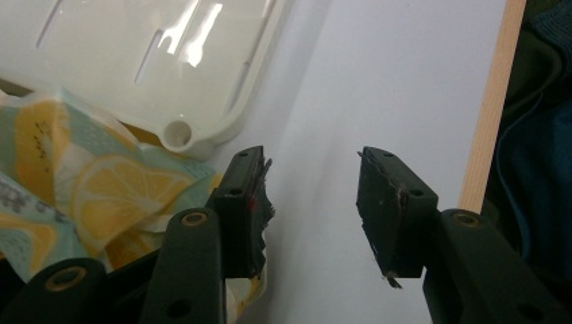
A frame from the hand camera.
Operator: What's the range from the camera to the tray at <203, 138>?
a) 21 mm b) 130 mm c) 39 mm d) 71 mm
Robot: b
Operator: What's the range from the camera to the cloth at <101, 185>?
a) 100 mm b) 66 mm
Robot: a
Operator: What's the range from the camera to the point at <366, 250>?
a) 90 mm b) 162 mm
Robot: b
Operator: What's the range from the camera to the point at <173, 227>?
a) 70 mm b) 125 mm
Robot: a
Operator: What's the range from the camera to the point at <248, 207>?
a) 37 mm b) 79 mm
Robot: b
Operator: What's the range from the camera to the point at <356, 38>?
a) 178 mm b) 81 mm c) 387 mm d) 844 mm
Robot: a
